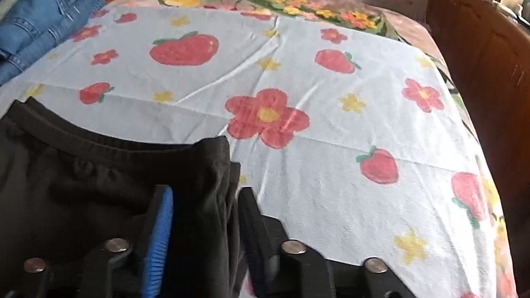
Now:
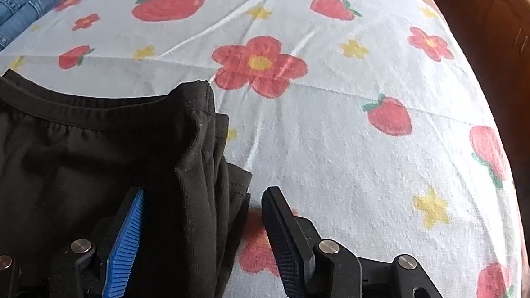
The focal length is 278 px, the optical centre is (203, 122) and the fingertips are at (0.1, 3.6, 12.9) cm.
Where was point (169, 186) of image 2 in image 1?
[189, 226]
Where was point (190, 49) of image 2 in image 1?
[205, 97]
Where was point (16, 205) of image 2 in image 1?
[38, 231]
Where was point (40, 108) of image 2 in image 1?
[64, 141]
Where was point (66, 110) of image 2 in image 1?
[91, 146]
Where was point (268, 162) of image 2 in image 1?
[272, 207]
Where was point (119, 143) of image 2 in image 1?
[143, 184]
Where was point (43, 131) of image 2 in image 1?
[67, 165]
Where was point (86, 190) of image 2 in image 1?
[112, 223]
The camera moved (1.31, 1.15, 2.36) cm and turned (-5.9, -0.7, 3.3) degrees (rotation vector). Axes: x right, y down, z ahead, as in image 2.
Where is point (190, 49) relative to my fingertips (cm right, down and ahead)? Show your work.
Match in image 1: (205, 97)
Lens distortion: too large to triangulate
Depth by eye: about 21.5 cm
Right of the camera: about -1.0 cm
Down from the camera: about -5.8 cm
Offset = (right, down, depth) - fingertips = (-1.0, -5.8, 21.5) - (0.1, 3.6, 12.9) = (-1.1, -9.4, 8.6) cm
Would closing now pinch that exact spot? no
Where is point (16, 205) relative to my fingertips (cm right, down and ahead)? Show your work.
Match in image 1: (38, 231)
Lens distortion: too large to triangulate
Depth by eye: about 12.8 cm
Right of the camera: about -10.8 cm
Down from the camera: about 4.8 cm
Offset = (right, down, depth) - fingertips = (-10.8, 4.8, 12.8) - (0.1, 3.6, 12.9) = (-10.9, 1.2, -0.1) cm
Would closing now pinch that exact spot? no
